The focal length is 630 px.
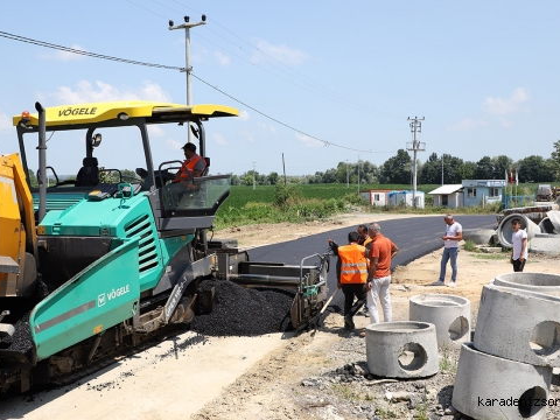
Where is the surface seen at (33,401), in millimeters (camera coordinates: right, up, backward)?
(-2298, -1789, -5732)

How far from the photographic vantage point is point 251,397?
601 cm

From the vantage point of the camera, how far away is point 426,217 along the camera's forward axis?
4133cm

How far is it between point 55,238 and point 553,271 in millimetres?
12697

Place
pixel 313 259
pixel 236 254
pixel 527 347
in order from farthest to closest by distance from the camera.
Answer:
pixel 313 259
pixel 236 254
pixel 527 347

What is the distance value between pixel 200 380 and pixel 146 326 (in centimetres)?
93

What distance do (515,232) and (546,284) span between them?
16.7 feet

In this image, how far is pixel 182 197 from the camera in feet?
25.2

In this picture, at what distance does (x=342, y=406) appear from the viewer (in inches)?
226

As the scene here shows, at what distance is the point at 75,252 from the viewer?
6415 millimetres

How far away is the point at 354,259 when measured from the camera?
8.49 m

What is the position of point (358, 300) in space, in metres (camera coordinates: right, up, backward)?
(1.07, -1.23, -8.62)

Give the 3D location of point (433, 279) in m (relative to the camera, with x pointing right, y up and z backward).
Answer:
(3.35, -1.52, -13.98)

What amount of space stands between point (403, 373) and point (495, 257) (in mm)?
12479

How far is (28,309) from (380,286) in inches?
180

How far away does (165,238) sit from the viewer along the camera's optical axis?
24.3 feet

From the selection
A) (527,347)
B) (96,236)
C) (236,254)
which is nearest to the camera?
(527,347)

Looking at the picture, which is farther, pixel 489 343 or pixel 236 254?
pixel 236 254

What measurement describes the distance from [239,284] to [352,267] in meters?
1.73

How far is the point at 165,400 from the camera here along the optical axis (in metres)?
5.90

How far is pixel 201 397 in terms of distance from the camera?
6.04m

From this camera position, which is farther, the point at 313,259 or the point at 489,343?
the point at 313,259

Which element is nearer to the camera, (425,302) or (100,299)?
(100,299)
